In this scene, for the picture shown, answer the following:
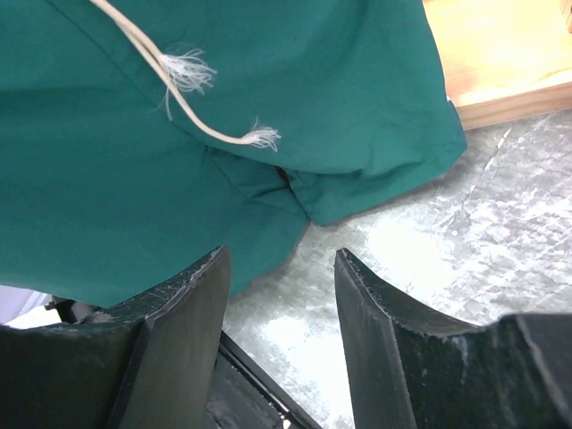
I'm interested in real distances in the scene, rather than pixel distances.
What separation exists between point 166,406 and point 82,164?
9.60 inches

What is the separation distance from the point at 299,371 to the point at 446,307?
178mm

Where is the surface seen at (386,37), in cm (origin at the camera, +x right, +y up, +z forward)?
(8.5, 15.9, 31.6)

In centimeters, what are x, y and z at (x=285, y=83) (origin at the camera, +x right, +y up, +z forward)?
(-0.6, 11.3, 30.7)

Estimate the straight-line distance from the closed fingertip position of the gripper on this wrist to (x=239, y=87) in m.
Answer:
0.190

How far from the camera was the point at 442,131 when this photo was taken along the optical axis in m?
0.353

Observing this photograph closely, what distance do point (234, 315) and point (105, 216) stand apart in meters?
0.224

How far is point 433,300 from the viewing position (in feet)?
1.213

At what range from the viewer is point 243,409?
0.411 metres

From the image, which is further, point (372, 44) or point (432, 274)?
point (432, 274)

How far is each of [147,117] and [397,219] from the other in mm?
287

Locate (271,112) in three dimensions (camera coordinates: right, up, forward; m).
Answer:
(-0.020, 0.092, 0.321)

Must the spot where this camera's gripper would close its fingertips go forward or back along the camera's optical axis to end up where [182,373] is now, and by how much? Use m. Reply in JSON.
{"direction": "back", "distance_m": 0.060}

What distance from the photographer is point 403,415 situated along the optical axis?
63 millimetres

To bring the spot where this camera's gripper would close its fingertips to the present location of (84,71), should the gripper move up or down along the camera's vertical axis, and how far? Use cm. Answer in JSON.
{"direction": "up", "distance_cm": 11.2}

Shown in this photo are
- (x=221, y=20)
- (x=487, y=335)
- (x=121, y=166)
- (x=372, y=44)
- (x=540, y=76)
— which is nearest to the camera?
(x=487, y=335)

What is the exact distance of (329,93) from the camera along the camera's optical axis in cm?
33.3

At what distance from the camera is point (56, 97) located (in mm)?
230

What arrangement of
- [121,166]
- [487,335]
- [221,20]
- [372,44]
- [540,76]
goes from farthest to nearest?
[540,76] > [372,44] > [121,166] > [221,20] > [487,335]

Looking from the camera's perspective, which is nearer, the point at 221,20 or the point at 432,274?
the point at 221,20

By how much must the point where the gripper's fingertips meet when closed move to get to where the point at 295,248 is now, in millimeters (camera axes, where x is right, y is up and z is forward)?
(9, -27, 305)

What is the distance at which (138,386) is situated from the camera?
0.065m

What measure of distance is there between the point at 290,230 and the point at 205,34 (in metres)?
0.241

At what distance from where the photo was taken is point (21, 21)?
0.196 meters

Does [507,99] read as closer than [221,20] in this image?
No

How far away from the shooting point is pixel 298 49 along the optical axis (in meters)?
0.290

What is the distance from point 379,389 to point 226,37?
264 mm
